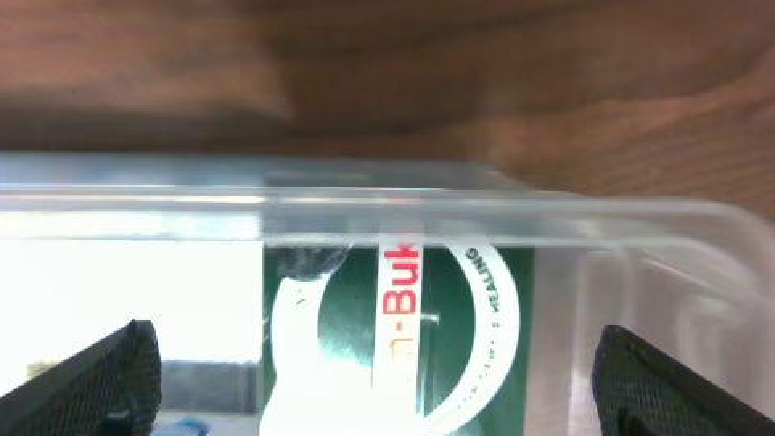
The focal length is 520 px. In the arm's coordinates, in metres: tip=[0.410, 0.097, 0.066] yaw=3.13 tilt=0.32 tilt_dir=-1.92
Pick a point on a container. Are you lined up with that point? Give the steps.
Container: at (676, 267)
Going straight down, the gripper lands at: (366, 320)
Error right in the image ≈ 0.119 m
Error up in the image ≈ -0.012 m (measured in the arm's xy plane; from this camera angle, the point appears above the landing spot)
Image right, in the arm's axes = (cos(yaw), sin(yaw)) = (cos(3.13), sin(3.13)) = (-1.000, 0.012)
Image up, in the arm's axes = (-sin(yaw), cos(yaw)) = (-0.012, -1.000)
Move = error right × image right + error up × image up = 0.119 × (-1.000, 0.012) + (-0.012) × (-0.012, -1.000) = (-0.119, 0.013) m
Target = tip + move = (0.410, 0.097) + (-0.119, 0.013) = (0.291, 0.110) m
Length of the move = √((-0.119)² + 0.013²) = 0.120 m
Lined up (within 0.02 m)? 0.120 ≥ 0.02, so no
